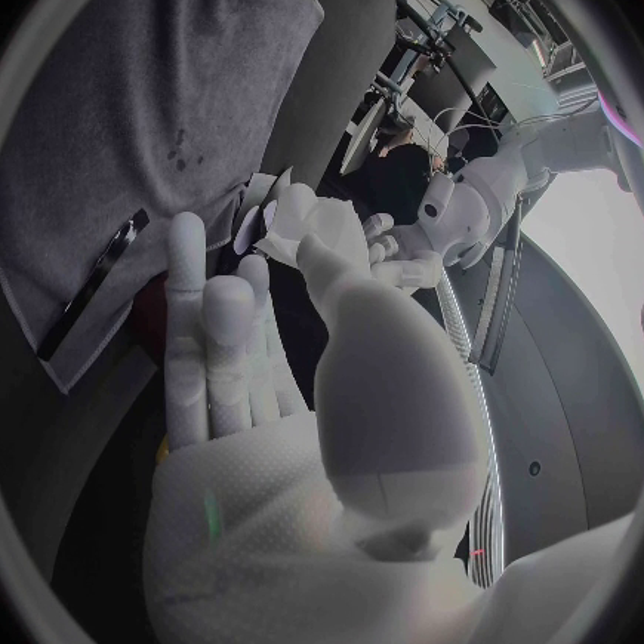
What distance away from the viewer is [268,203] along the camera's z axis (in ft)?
1.156

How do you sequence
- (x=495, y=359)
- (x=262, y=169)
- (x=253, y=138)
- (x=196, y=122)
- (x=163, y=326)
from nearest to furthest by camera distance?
1. (x=196, y=122)
2. (x=163, y=326)
3. (x=253, y=138)
4. (x=262, y=169)
5. (x=495, y=359)

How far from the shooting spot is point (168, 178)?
12.5cm

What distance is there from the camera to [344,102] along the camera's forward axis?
14.81 inches

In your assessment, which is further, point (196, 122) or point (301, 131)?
point (301, 131)

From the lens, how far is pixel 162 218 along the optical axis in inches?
5.54

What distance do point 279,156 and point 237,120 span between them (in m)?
0.147

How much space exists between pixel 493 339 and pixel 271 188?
0.738 m

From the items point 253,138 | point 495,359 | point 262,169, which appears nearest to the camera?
point 253,138

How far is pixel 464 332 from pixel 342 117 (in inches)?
65.27

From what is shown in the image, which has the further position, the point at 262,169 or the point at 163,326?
the point at 262,169

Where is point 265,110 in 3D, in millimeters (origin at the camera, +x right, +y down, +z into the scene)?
(-68, -210, 187)

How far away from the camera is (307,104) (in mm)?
261

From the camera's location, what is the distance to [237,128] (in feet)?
0.551

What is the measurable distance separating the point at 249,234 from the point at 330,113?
0.962 feet

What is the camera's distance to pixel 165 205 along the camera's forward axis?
0.440 feet

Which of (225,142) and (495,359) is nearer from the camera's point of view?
(225,142)

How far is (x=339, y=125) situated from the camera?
447 millimetres

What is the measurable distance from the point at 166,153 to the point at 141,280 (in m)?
0.098

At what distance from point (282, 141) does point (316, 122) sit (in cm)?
11.7

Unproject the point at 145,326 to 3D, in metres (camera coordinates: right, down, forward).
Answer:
(-0.173, 0.004, 0.149)

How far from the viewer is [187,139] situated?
0.121 metres

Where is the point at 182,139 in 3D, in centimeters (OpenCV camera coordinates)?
(-11.8, -12.5, 11.7)
